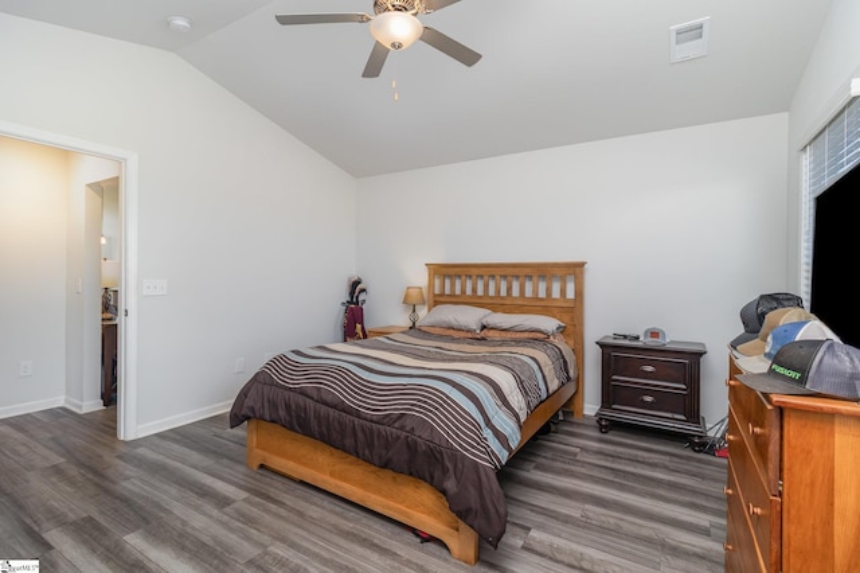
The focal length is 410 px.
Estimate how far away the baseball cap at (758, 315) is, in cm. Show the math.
Edge pixels: (730, 345), (802, 298)
Real span ≈ 38.9 cm
Span in the image = √((802 − 730)² + (345 − 298)²) = 86 px
Depth = focal length × real span / span in the image = 410 × 38.9 / 86 = 185.5 cm
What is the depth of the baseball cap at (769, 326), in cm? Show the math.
Edge pixels: (738, 352), (804, 308)
Real span ≈ 28.7 cm
Span in the image = √((804 − 738)² + (352 − 308)²) = 79 px
Depth = focal length × real span / span in the image = 410 × 28.7 / 79 = 148.9 cm
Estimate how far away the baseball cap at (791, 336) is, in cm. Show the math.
Edge pixels: (736, 361), (828, 327)
Real span ≈ 28.1 cm
Span in the image = √((828 − 736)² + (361 − 327)²) = 98 px
Depth = focal length × real span / span in the image = 410 × 28.1 / 98 = 117.6 cm
